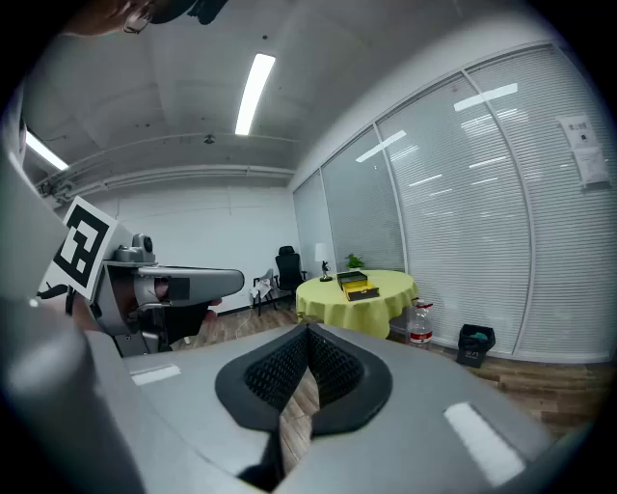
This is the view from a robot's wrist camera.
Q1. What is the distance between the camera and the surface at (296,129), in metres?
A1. 2.62m.

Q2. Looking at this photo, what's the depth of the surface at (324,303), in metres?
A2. 0.86m.

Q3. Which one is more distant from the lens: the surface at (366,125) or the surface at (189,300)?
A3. The surface at (366,125).

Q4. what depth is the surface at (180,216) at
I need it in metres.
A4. 2.26m.

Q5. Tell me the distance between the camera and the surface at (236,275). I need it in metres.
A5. 0.15m.

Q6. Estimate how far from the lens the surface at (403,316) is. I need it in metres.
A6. 1.31m.

